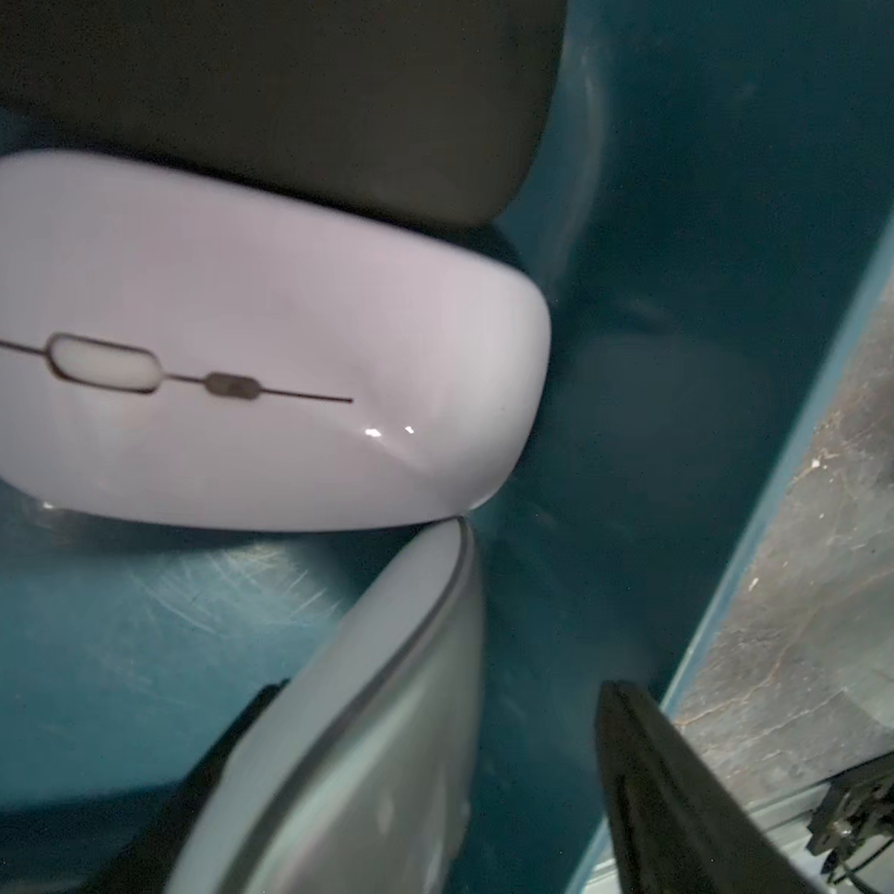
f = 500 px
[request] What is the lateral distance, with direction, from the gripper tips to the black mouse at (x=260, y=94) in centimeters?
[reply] left 2.6
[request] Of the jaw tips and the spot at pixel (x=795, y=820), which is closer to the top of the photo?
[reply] the jaw tips
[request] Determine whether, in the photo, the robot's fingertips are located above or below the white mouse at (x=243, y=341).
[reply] below
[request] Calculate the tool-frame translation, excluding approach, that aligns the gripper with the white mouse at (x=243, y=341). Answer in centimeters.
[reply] left 3.2 / up 6.4
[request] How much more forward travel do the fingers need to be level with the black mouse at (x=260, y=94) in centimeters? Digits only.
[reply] 2.2
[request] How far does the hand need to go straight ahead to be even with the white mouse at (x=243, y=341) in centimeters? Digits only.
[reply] 1.7
